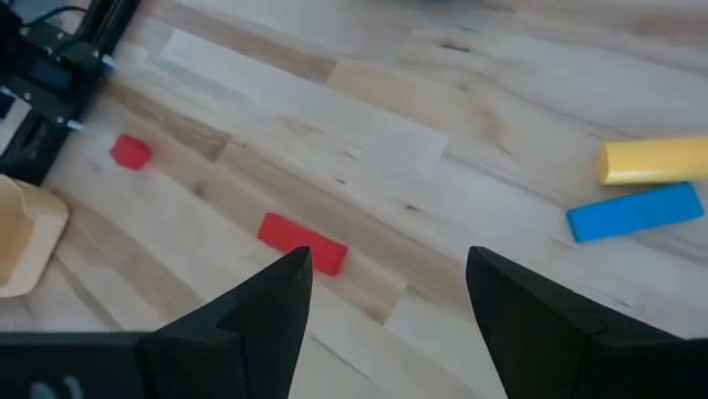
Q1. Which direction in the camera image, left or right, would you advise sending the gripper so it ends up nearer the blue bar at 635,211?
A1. right

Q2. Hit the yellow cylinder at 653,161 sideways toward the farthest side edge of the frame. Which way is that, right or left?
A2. left

